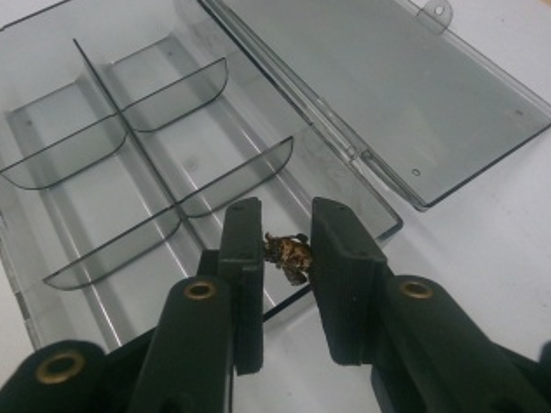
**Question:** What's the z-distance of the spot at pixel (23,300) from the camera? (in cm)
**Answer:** 11.8

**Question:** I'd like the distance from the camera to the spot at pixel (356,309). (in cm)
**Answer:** 7.7

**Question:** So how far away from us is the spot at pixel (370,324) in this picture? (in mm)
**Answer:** 77

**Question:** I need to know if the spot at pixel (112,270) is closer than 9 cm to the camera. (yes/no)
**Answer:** No.

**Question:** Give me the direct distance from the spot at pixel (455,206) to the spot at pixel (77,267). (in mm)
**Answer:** 173

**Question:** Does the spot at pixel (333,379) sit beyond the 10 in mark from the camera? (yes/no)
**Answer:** No.

